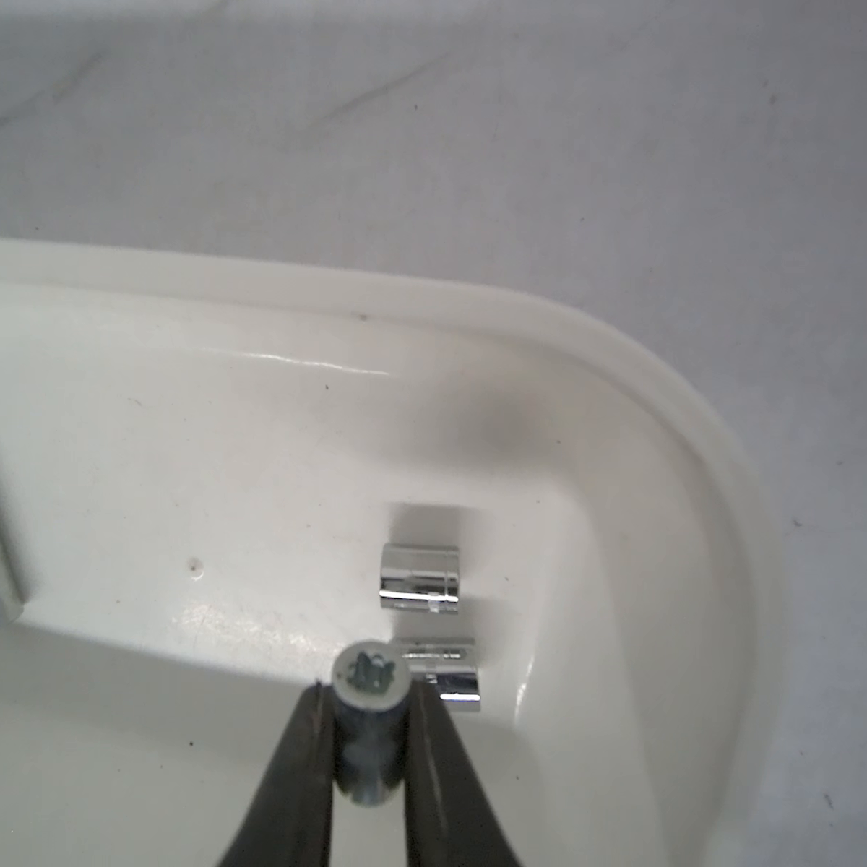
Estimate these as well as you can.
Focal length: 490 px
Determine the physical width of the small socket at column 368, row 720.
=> 1.2 centimetres.
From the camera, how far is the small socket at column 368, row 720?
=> 7.9 centimetres.
